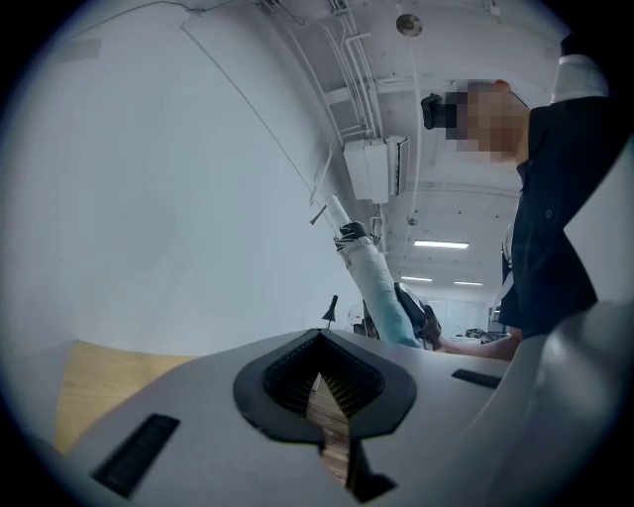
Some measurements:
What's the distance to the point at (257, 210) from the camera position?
Roughly 87 centimeters from the viewpoint.

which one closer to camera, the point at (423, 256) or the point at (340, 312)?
The point at (340, 312) is nearer the lens.

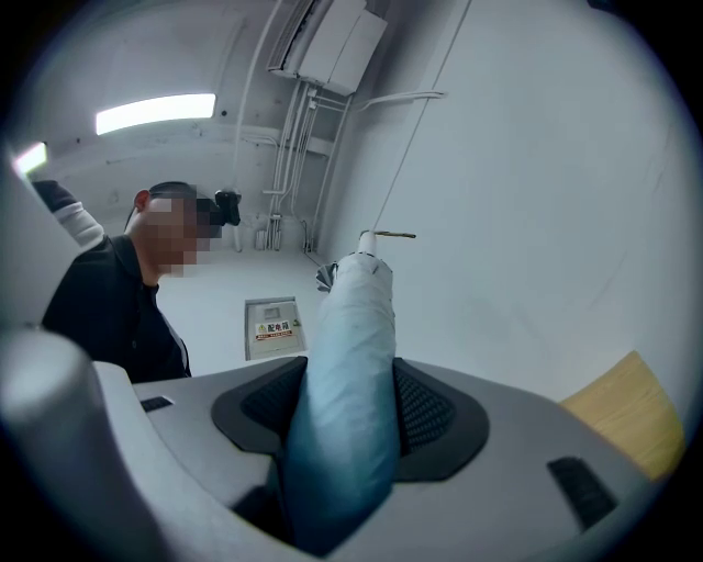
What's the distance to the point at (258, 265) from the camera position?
Roughly 172 centimeters from the viewpoint.

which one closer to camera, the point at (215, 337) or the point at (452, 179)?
The point at (452, 179) is nearer the lens.

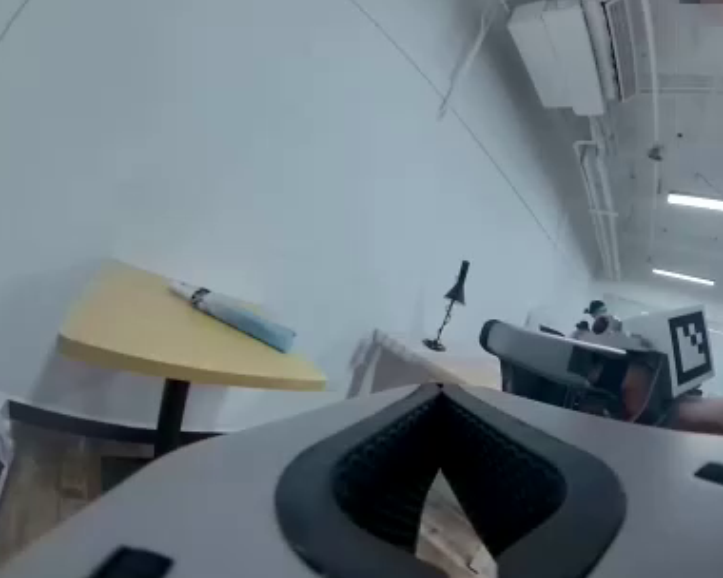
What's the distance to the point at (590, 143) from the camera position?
Roughly 187 centimeters from the viewpoint.

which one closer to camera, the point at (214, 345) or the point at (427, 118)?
The point at (214, 345) is nearer the lens.

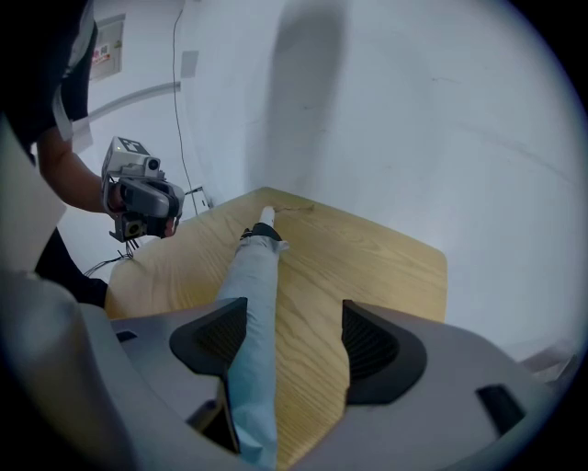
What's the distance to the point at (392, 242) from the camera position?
Roughly 25 centimeters from the viewpoint.

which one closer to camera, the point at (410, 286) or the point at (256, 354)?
The point at (256, 354) is nearer the lens.

